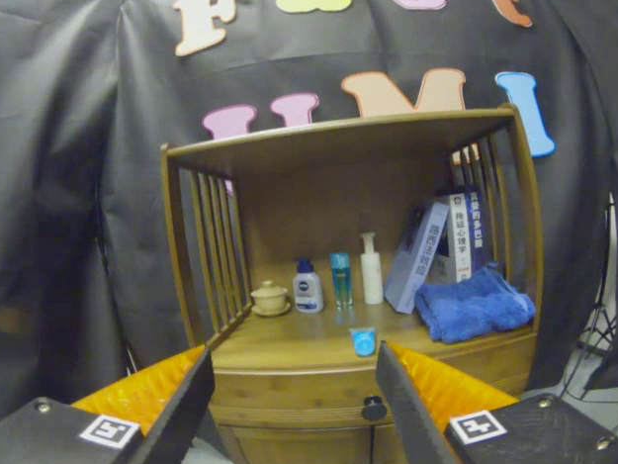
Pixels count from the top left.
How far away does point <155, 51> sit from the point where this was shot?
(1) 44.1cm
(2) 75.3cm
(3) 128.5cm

2

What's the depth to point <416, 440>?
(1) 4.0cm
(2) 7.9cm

2

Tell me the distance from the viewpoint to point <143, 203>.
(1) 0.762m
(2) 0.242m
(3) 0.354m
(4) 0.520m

1

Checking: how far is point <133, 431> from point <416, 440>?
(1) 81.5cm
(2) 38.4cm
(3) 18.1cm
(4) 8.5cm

4

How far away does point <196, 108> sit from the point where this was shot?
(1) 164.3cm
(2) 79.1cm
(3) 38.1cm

2

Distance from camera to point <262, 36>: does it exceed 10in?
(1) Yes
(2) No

1

